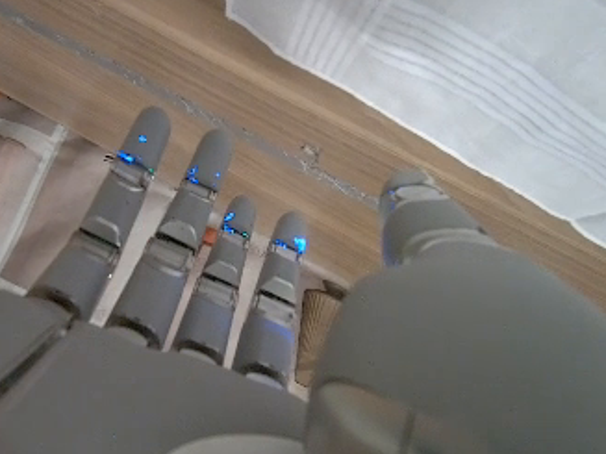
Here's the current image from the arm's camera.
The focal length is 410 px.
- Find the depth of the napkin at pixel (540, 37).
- 17 cm from the camera.
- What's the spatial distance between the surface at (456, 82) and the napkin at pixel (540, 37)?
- About 4 cm apart.
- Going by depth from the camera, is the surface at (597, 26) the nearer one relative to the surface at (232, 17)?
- Yes
